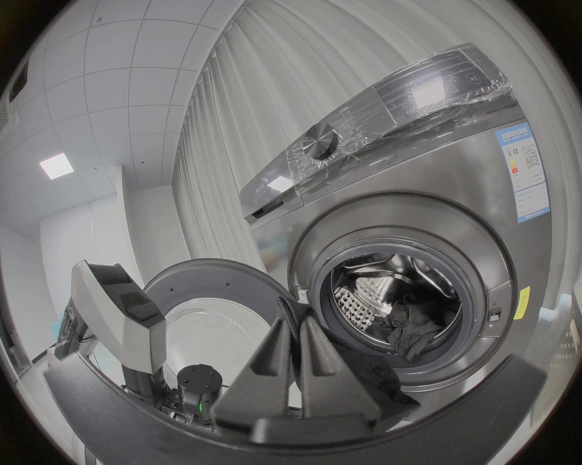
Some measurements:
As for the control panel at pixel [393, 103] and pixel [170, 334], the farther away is pixel [170, 334].
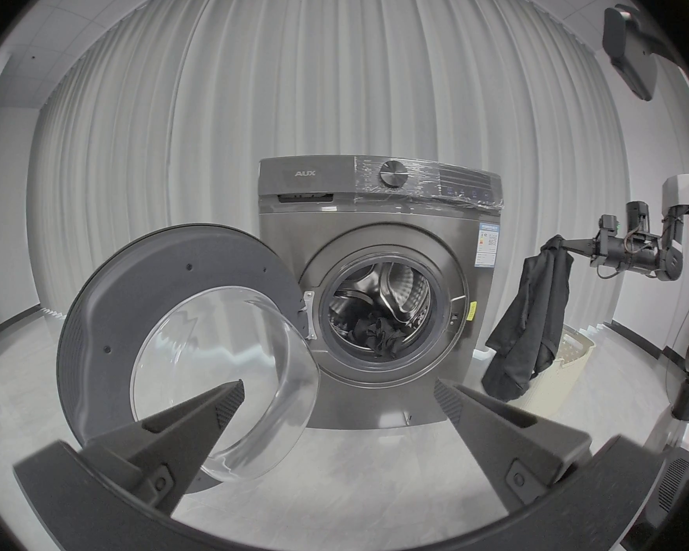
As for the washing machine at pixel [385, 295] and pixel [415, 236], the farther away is the washing machine at pixel [385, 295].
